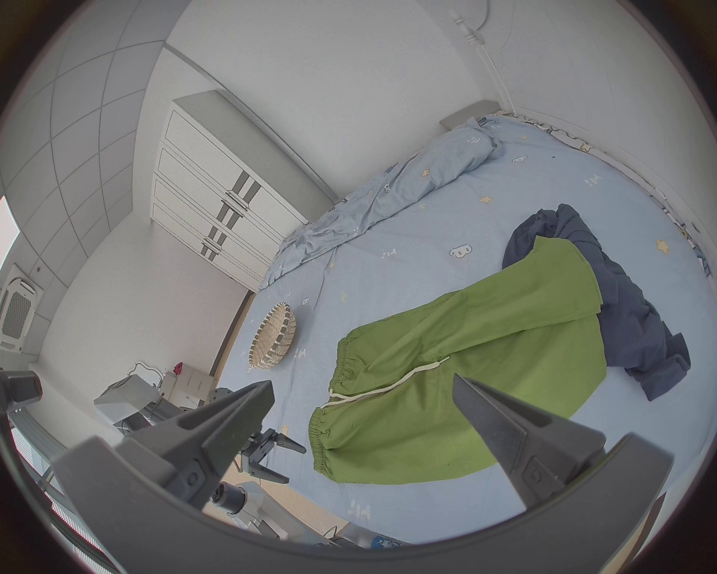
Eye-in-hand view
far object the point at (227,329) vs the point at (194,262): The point at (227,329)
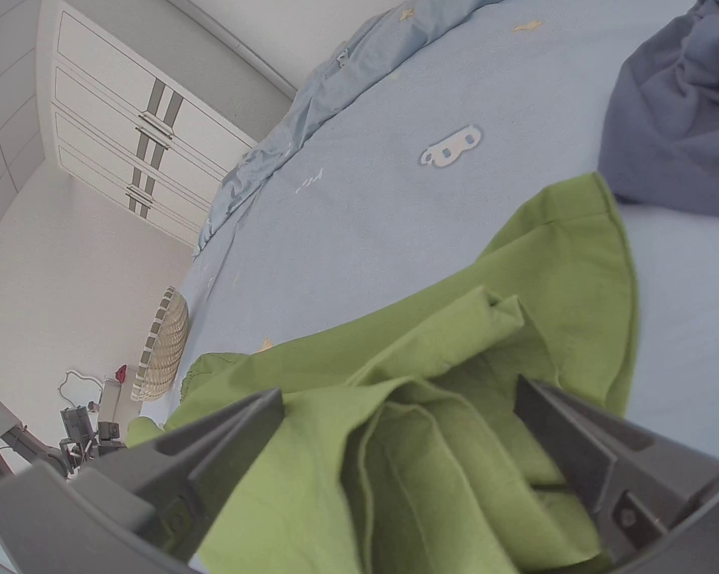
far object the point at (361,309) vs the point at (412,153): The point at (412,153)
